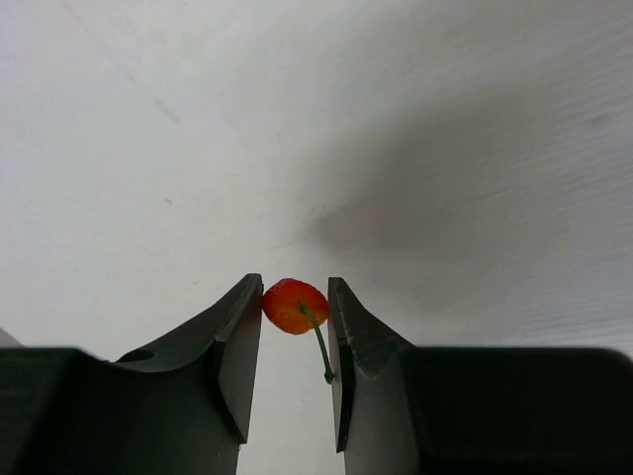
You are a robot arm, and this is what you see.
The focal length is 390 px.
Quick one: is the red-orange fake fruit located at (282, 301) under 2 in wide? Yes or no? Yes
